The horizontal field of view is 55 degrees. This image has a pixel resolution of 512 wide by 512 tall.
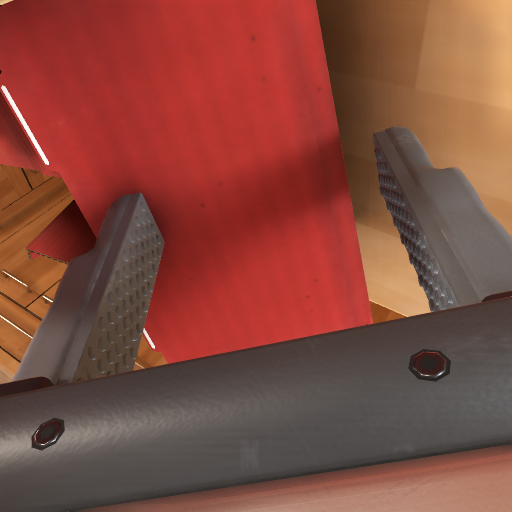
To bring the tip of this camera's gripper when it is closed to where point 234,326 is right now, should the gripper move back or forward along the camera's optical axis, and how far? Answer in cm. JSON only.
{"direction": "forward", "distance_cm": 3.8}

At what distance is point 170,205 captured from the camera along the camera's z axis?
156 millimetres

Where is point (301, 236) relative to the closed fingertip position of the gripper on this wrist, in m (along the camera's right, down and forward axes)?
(0.014, 0.013, 0.017)

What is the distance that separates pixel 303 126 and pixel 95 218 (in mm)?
71

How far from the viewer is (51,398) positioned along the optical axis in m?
0.071

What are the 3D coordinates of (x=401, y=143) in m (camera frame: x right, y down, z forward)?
(0.038, -0.030, 0.129)

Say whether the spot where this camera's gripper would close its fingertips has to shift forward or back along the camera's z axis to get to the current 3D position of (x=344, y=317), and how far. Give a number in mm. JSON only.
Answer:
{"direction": "forward", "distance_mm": 42}

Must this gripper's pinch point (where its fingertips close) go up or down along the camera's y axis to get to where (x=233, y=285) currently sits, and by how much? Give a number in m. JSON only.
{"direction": "down", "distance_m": 0.031}

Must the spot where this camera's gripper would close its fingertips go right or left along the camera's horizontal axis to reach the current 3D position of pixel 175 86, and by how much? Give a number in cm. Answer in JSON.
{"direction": "left", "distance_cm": 2.4}

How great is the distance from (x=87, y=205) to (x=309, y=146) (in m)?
0.071

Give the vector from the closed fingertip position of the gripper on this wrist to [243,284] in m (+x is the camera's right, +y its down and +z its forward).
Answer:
(-0.006, 0.030, 0.026)

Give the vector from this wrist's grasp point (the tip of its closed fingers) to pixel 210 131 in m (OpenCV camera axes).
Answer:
(-0.015, -0.016, -0.008)

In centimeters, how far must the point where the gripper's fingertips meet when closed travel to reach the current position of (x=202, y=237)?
2.7

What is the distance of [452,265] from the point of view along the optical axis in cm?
8.9

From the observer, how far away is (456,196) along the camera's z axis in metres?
0.104

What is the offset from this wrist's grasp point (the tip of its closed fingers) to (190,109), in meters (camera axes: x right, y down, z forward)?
(-0.020, -0.021, -0.012)

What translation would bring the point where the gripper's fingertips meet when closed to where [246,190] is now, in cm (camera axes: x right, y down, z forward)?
(-0.5, -0.1, 0.5)

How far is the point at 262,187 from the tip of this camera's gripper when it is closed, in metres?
0.005

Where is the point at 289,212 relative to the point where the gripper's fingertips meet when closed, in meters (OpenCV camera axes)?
(0.009, 0.006, 0.011)

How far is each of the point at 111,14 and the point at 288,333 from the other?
0.126 meters
